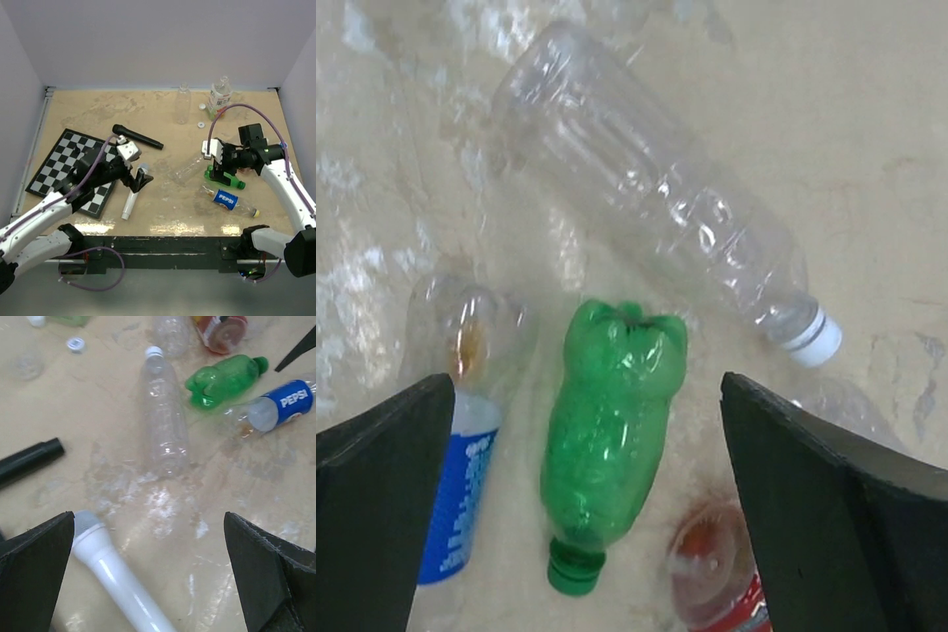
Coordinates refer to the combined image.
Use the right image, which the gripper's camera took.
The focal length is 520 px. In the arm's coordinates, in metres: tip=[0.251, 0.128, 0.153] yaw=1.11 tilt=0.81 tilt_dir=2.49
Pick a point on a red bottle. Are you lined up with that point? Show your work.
Red bottle: pixel (720, 573)
Where the gripper would land if it went straight down: (538, 335)
Offset right in the image ≈ 0.088 m
Offset up in the image ≈ -0.121 m
Image right, in the arm's axes = (cos(yaw), sin(yaw)) = (cos(1.11), sin(1.11)) = (0.445, 0.896)
Image up, in the arm's axes = (-sin(yaw), cos(yaw)) = (-0.896, 0.445)
Move = offset right × image right + offset up × image up = 0.088 × (0.445, 0.896) + (-0.121) × (-0.896, 0.445) = (0.148, 0.025) m
New position = tip + move = (0.251, 0.128) + (0.148, 0.025) = (0.399, 0.153) m
Length of the move = √(0.148² + 0.025²) = 0.150 m
Lined up (within 0.02 m)? 0.150 ≥ 0.02, so no
